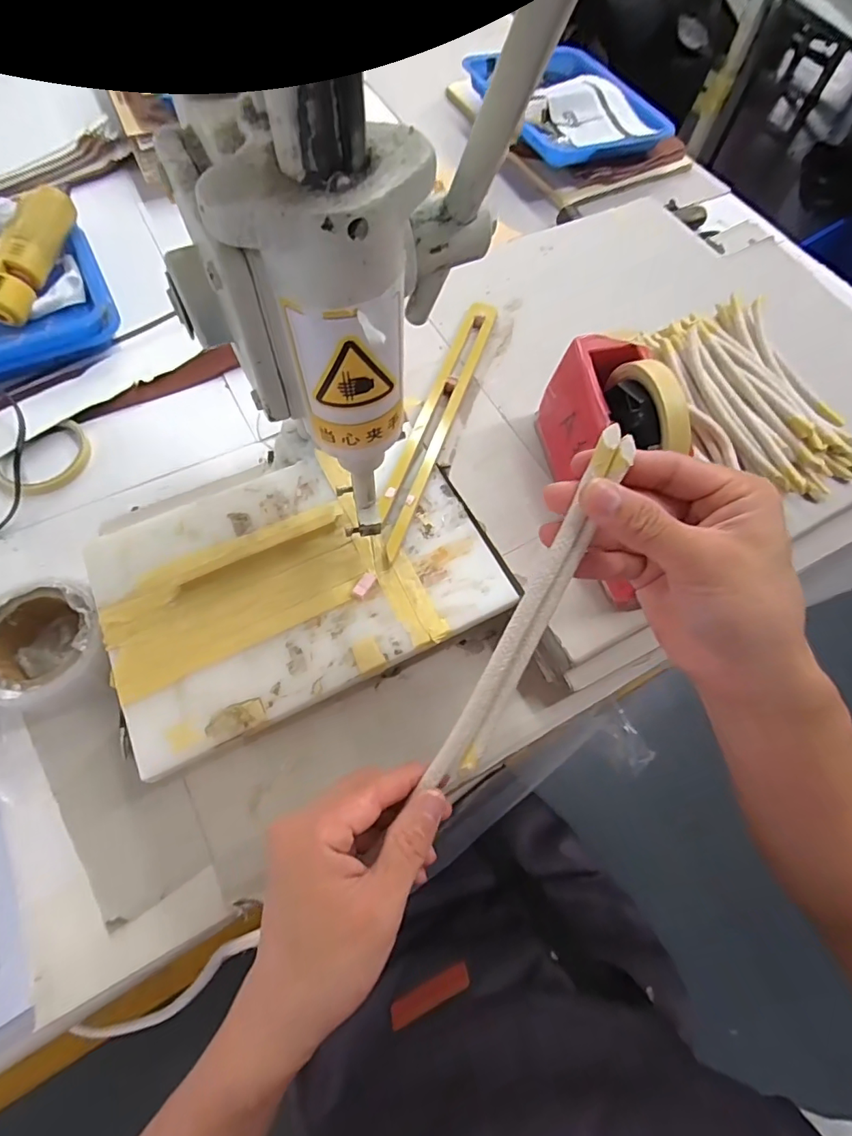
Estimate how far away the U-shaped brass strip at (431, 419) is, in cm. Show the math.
Edge pixels: (484, 303), (381, 547)
Actual size ≈ 24.9 cm
Size in pixels = √((484 − 381)² + (547 − 303)²) = 265 px
Focal length ≈ 510 px
Distance from the camera = focal length × actual size ÷ size in pixels = 510 × 24.9 ÷ 265 = 47.9 cm
